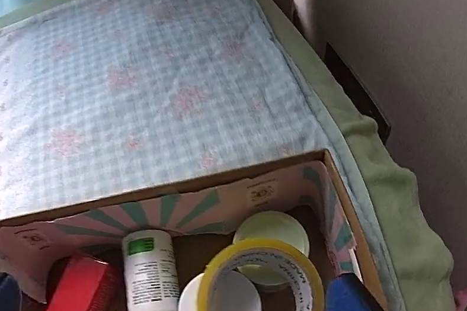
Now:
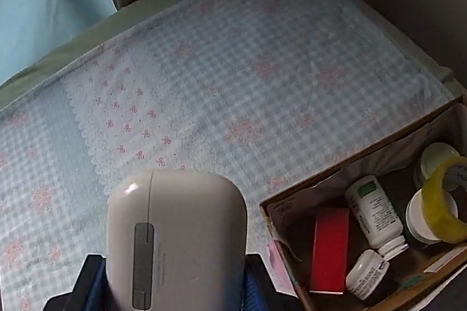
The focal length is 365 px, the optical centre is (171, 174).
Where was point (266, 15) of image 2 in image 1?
[158, 21]
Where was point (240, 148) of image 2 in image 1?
[53, 160]
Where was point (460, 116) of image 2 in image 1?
[322, 181]
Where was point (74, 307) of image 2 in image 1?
on the gripper
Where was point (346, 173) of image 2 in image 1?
[107, 218]
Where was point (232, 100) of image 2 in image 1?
[72, 107]
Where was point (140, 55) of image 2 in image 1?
[24, 46]
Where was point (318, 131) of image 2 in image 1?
[140, 161]
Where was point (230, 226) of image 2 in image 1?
moved
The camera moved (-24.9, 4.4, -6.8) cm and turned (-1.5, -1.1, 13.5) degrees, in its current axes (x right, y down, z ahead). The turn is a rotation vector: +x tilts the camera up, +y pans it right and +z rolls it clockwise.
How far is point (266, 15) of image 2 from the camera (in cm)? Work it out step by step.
Match in image 1: (158, 21)
Lens distortion: too large to triangulate
Depth ≈ 62.0 cm
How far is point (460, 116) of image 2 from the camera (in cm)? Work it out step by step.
Match in image 1: (322, 181)
Lens distortion: too large to triangulate
Depth ≈ 36.6 cm
